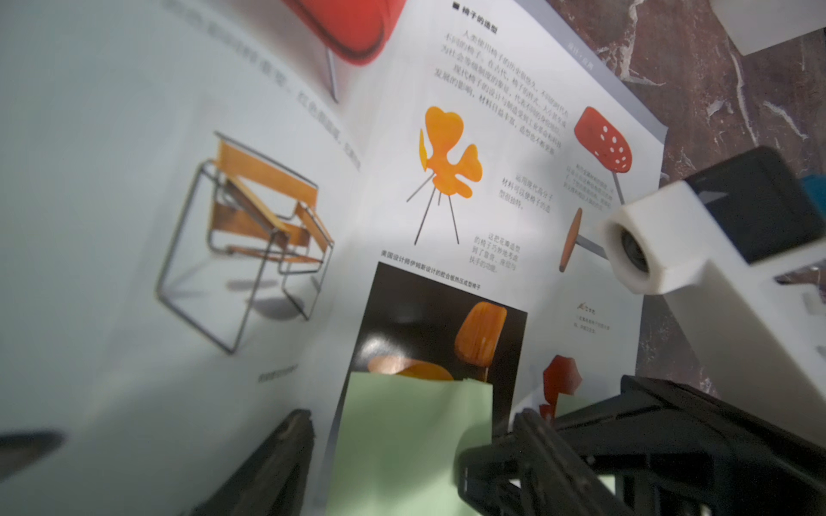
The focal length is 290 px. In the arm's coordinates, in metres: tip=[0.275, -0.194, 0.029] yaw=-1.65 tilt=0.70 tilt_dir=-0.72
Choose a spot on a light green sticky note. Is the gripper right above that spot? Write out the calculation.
Light green sticky note: at (411, 446)
Spot straight below the gripper: (395, 403)
Gap right in the image ≈ 0.005 m
Gap up in the image ≈ -0.016 m
Image right, in the arm's axes = (cos(yaw), sin(yaw)) = (cos(-1.65), sin(-1.65)) = (-0.079, -0.997)
Image up, in the arm's axes = (-sin(yaw), cos(yaw)) = (0.997, -0.079)
Move = gap right × image right + gap up × image up = 0.005 × (-0.079, -0.997) + (-0.016) × (0.997, -0.079) = (-0.016, -0.004) m
New position = tip + move = (0.275, -0.194) + (-0.016, -0.004) = (0.259, -0.198) m
Distance to move = √((-0.016)² + (-0.004)²) = 0.016 m
Lined up (within 0.02 m)? 0.016 < 0.02, so yes
